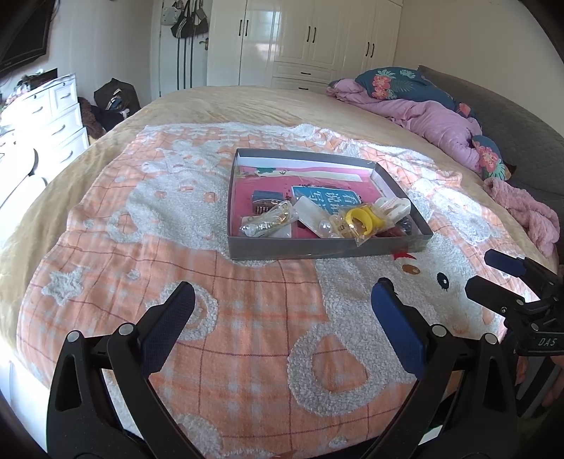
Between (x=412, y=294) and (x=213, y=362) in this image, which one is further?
(x=412, y=294)

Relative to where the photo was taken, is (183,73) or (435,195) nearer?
(435,195)

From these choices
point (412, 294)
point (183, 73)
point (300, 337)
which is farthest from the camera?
point (183, 73)

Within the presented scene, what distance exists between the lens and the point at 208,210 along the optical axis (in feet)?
1.001

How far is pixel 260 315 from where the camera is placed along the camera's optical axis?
7.80 inches

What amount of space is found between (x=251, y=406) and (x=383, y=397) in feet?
0.412

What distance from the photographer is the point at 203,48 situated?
213.9 cm

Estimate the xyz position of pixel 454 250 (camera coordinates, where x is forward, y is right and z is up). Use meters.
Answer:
(0.295, 0.308, -0.045)

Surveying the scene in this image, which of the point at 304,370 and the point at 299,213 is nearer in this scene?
the point at 304,370

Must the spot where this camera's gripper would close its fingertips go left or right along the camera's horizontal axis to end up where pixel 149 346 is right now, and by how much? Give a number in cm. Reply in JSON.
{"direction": "left", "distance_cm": 4.8}

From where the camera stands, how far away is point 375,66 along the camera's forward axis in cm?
209.2

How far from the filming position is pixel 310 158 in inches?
16.48

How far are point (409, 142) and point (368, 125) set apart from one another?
214 millimetres

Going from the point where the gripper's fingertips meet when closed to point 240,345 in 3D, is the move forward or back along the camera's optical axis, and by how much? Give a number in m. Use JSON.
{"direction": "forward", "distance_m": 0.041}

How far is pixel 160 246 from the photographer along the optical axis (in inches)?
9.25

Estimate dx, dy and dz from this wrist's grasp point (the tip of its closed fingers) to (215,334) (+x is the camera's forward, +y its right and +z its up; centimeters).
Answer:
(4.5, -6.1, -6.6)

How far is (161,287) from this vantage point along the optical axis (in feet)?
0.646

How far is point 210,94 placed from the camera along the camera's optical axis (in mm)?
1057

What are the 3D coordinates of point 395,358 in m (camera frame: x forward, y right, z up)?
(0.170, 0.117, -0.137)

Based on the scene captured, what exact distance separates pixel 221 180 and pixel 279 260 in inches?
7.43

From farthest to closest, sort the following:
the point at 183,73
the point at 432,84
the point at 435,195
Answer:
the point at 183,73 > the point at 432,84 > the point at 435,195

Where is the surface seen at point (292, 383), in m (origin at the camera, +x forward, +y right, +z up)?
(0.152, 0.009, -0.137)

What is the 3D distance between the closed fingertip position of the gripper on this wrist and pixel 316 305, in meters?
0.104

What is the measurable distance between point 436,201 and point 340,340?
441 millimetres

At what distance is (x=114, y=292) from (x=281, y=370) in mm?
195

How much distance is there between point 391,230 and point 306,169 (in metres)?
0.210

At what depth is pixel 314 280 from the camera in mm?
237
